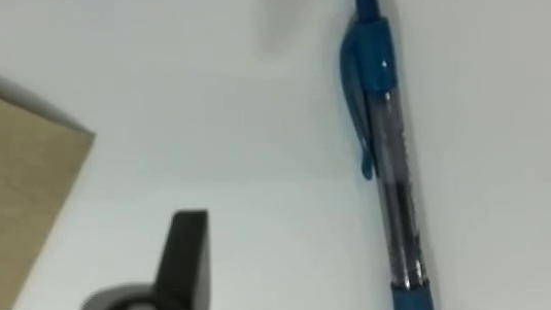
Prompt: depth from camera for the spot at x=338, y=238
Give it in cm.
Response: 22.2 centimeters

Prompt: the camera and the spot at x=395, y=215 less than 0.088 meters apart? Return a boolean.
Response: false

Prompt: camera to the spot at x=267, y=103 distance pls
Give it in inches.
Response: 8.2 inches

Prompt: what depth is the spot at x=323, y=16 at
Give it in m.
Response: 0.205 meters

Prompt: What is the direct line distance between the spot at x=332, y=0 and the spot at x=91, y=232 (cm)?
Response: 9.3 centimeters

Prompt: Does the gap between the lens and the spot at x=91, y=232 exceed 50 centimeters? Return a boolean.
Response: false

